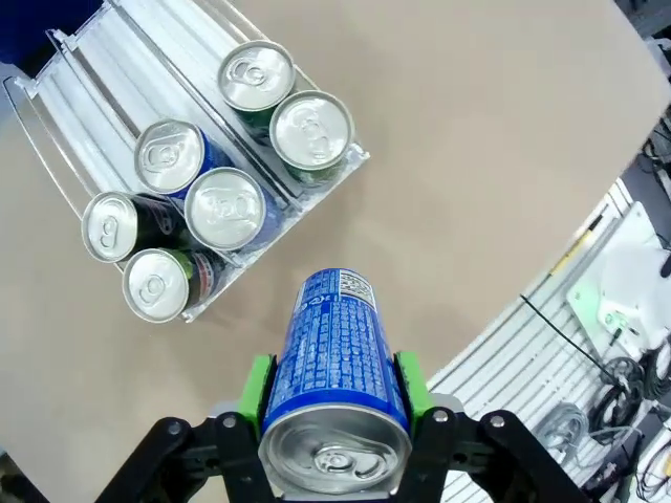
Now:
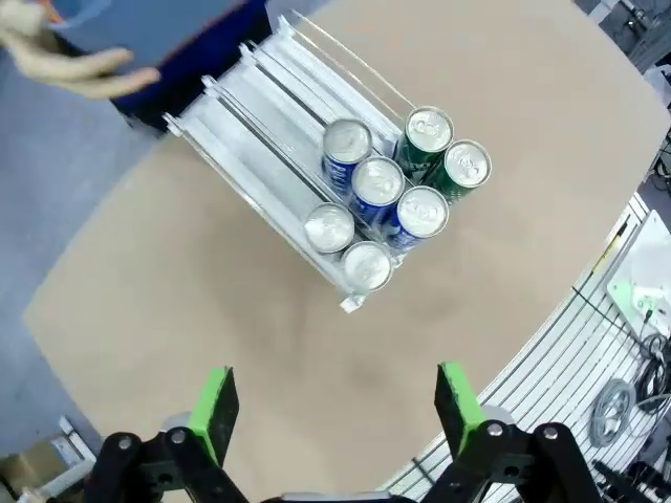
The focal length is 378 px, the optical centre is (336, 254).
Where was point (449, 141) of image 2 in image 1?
[286, 92]
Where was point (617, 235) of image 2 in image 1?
[588, 229]
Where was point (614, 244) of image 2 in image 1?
[583, 241]
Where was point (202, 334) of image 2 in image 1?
[48, 330]
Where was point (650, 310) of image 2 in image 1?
[619, 329]
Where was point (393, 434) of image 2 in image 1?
hidden
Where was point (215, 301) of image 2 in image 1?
[56, 294]
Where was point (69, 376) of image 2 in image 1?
out of view
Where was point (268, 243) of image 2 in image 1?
hidden
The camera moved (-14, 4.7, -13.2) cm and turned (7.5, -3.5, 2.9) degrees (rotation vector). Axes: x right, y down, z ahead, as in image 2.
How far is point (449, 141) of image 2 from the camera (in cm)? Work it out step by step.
Same point in image 1: (286, 92)
Lens distortion: too large to triangulate
Estimated depth: about 36.8 cm
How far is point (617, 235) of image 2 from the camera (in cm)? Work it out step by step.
Same point in image 1: (588, 229)
Lens distortion: too large to triangulate
Estimated depth: about 64.4 cm
